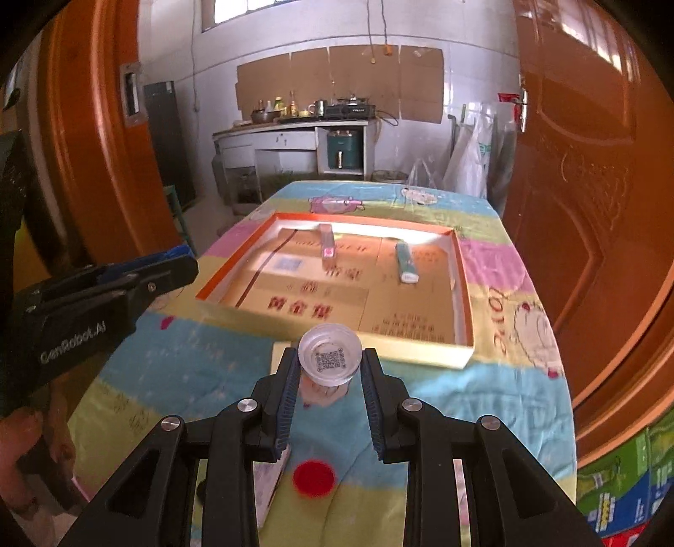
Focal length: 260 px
<question>Check whether the camera can see a teal-and-white tube.</question>
<answer>yes</answer>
<question>Where in the image do you see a QR code sticker, and how far from the camera (in centimeters)?</question>
<answer>x=330, y=360, 12.1 centimetres</answer>
